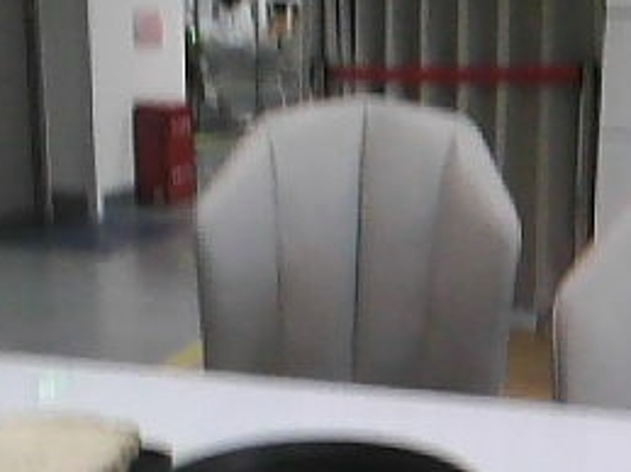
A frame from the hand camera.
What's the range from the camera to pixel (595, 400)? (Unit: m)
1.27m
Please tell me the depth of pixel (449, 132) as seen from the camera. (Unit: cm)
185cm
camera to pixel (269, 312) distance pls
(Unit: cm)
184cm
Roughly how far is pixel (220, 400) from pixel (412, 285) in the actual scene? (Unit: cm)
91cm
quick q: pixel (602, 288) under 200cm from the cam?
yep
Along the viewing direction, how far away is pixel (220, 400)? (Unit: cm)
95cm
